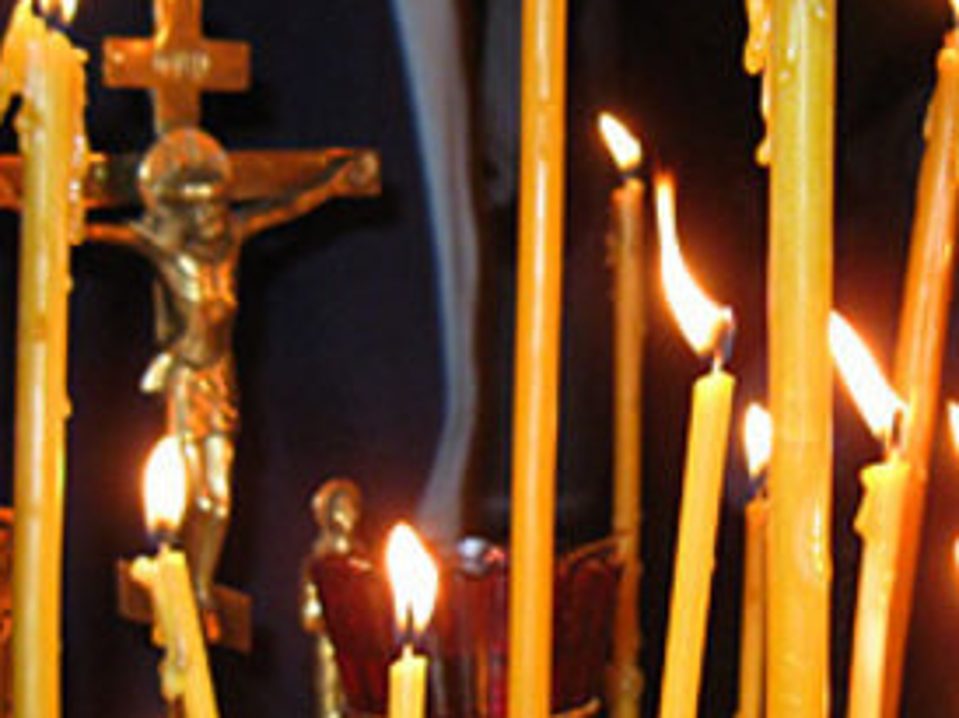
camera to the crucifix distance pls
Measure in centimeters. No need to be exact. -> 59
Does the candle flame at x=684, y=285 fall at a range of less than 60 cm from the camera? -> Yes.
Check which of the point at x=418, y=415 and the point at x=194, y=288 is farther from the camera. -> point at x=418, y=415
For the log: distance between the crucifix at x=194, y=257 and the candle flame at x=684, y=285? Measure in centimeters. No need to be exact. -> 20
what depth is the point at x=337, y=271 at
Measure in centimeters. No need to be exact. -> 67
